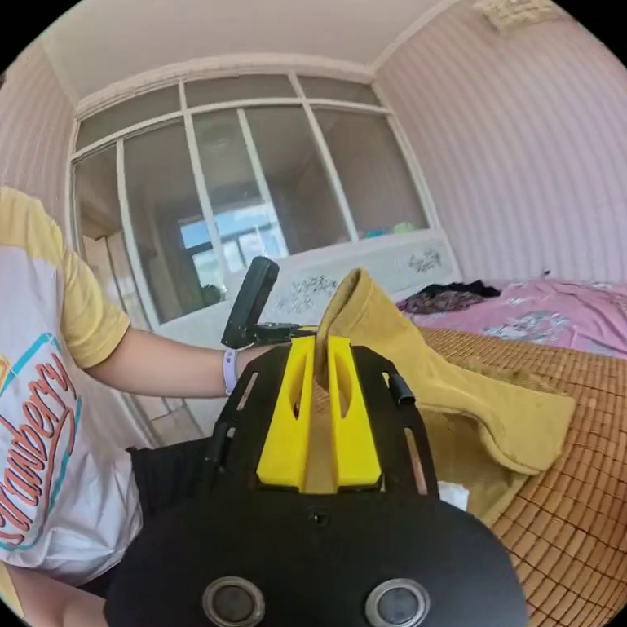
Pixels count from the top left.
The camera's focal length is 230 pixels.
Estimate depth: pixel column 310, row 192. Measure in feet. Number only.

5.9

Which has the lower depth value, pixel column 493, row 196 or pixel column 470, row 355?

pixel column 470, row 355

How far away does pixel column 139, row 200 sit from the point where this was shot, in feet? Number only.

4.8

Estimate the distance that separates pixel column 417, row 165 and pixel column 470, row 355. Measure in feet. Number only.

7.1

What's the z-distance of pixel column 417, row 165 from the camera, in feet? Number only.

6.5

